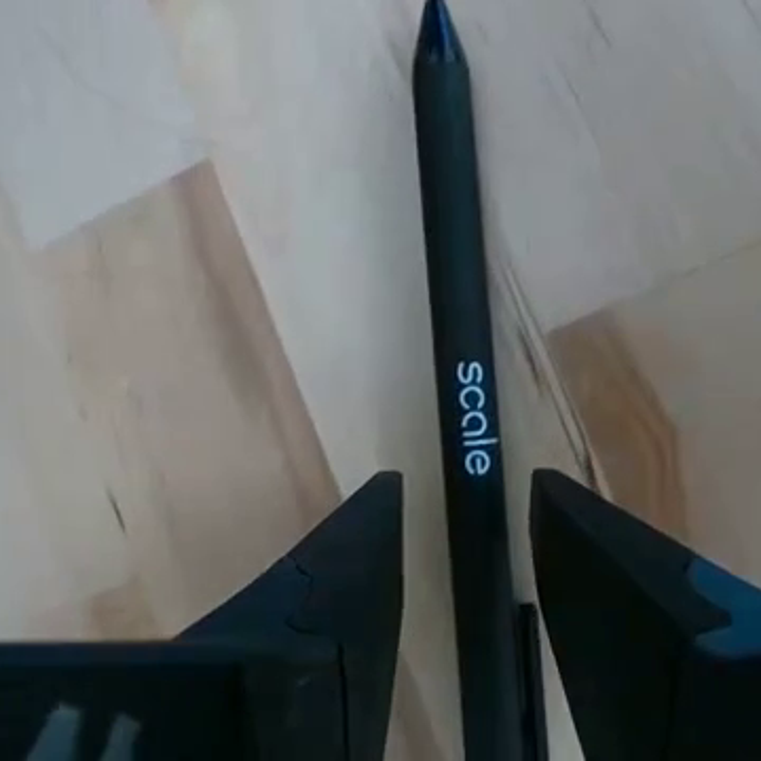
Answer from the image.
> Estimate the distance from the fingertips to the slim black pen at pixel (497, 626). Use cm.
approx 2.2 cm
